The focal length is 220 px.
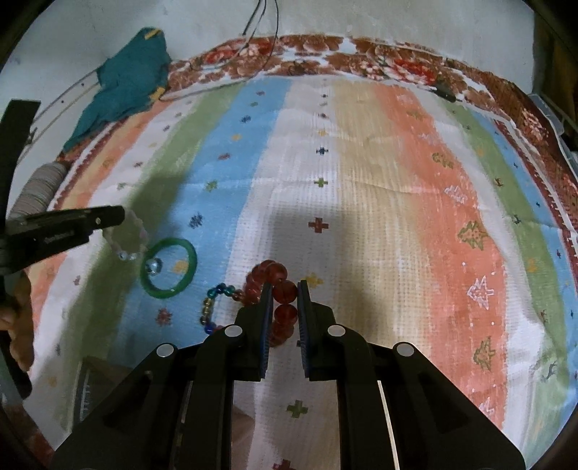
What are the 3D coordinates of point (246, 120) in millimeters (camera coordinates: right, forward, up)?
(-76, 356, 207)

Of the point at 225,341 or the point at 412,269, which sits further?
the point at 412,269

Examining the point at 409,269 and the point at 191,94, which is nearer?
the point at 409,269

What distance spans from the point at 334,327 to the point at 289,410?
0.383 feet

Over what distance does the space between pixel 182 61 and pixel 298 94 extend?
0.67 m

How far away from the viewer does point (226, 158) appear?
0.990 feet

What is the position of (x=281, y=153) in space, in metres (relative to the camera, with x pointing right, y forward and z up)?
(-0.009, 0.290, 0.113)

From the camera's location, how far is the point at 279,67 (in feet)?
1.70

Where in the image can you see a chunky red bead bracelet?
(284, 291)

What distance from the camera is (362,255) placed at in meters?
0.20

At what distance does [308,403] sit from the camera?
137 mm

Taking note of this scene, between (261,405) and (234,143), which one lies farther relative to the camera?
(234,143)

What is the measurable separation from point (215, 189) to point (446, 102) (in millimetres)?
594

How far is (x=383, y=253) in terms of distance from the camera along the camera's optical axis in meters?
0.20

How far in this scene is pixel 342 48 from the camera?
1.722ft

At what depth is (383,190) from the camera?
0.24m

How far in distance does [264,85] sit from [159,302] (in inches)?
19.96

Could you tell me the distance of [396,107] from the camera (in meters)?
0.36
